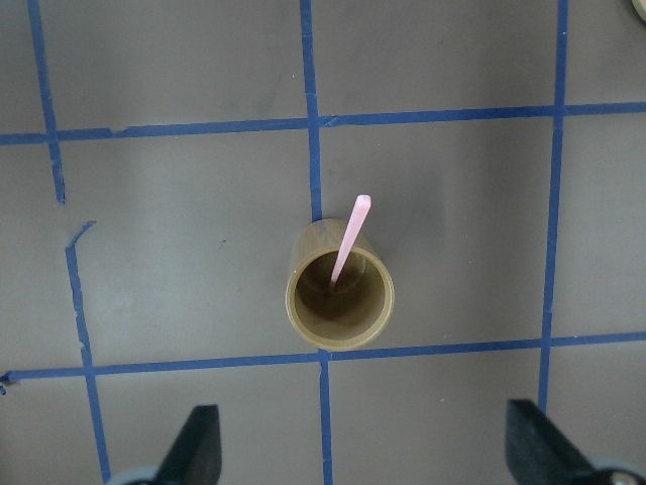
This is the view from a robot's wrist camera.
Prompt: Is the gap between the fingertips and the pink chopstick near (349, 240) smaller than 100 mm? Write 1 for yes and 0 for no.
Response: 0

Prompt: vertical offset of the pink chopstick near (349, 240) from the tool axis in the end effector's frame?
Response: up 42 mm

